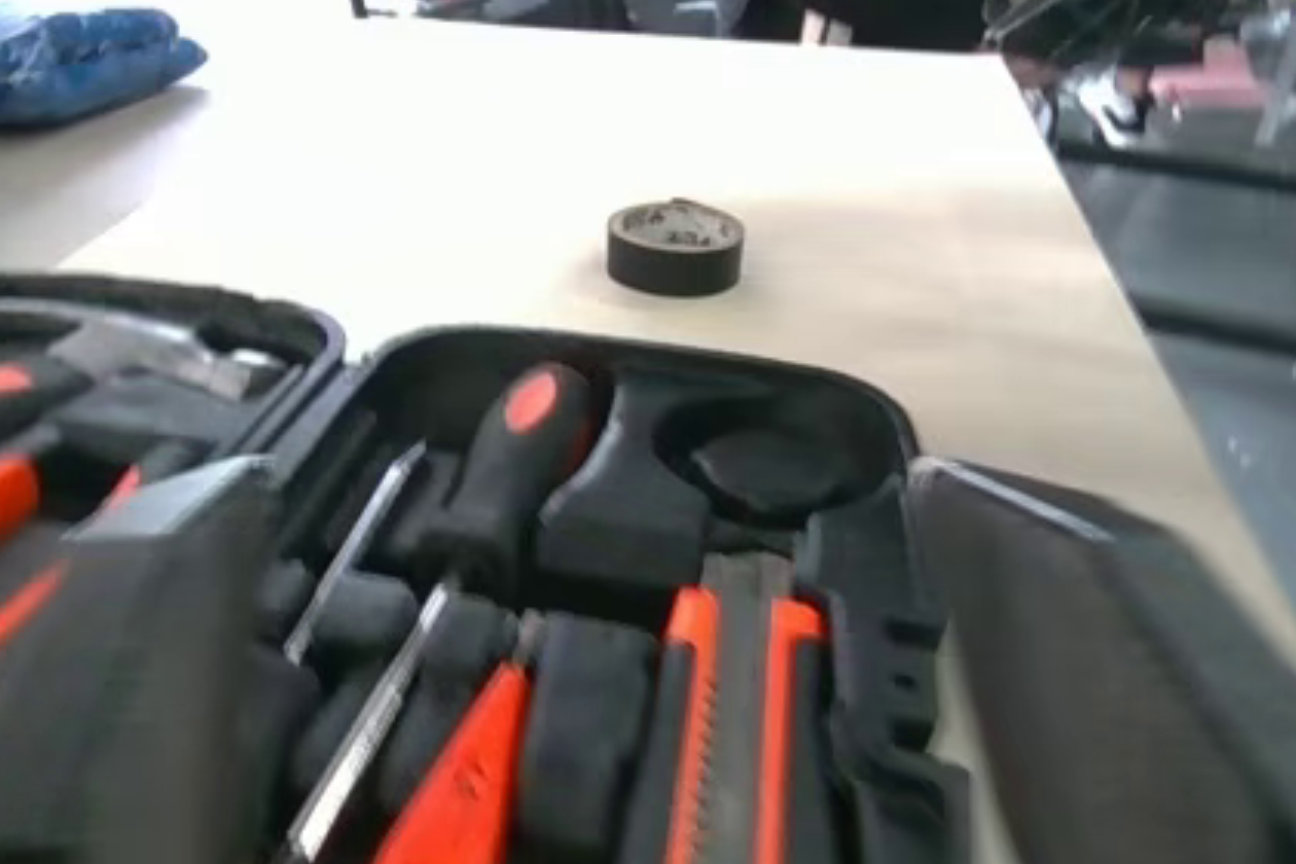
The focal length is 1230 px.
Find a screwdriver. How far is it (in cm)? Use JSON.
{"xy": [532, 442], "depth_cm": 28.2}
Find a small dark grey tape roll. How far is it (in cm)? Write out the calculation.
Location: (674, 248)
Opposite edges: (609, 246), (742, 246)
Apparent span = 742 − 609 = 133 px
Real span ≈ 4.6 cm
Depth = focal length × real span ÷ apparent span = 1230 × 4.6 ÷ 133 = 42.5 cm
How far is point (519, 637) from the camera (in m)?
0.23
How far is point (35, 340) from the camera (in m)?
0.34
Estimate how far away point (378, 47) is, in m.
0.76
